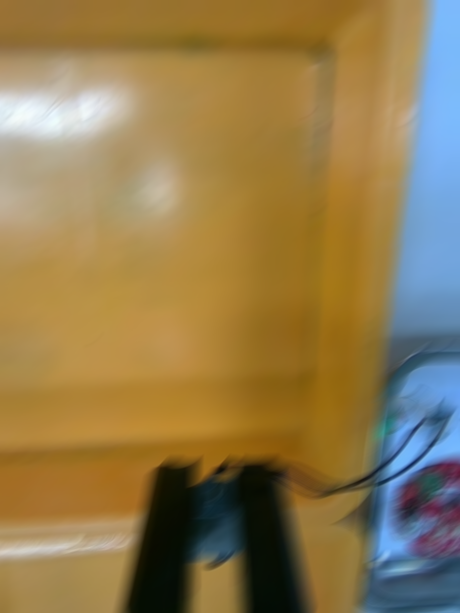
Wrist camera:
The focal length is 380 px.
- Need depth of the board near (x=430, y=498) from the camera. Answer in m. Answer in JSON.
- {"estimate_m": 0.319}
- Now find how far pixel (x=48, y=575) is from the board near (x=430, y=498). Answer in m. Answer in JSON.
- {"estimate_m": 0.340}
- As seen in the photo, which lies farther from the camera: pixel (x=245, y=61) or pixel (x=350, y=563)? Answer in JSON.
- {"estimate": "pixel (x=350, y=563)"}
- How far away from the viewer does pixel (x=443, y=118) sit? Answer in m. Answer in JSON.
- {"estimate_m": 0.237}
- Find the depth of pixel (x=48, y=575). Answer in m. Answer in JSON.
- {"estimate_m": 0.329}
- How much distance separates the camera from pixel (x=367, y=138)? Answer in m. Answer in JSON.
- {"estimate_m": 0.184}
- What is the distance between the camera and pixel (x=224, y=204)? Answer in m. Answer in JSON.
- {"estimate_m": 0.243}
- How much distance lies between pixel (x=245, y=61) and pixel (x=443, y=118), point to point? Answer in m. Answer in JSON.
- {"estimate_m": 0.132}
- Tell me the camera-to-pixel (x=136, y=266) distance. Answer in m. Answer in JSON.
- {"estimate_m": 0.252}
